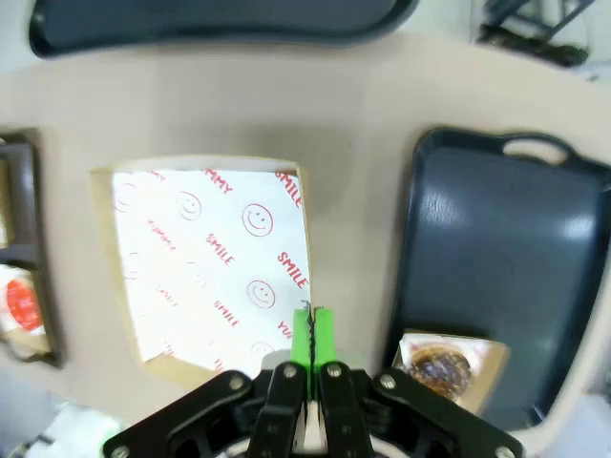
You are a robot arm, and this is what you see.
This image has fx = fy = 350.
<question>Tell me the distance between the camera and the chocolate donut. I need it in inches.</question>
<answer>14.0</answer>
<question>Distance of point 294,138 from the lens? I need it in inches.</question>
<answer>13.6</answer>
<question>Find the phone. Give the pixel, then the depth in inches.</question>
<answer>Not in this picture.</answer>
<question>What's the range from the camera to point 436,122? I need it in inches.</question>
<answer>12.8</answer>
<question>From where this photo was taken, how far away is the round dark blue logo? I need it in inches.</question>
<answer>Not found.</answer>
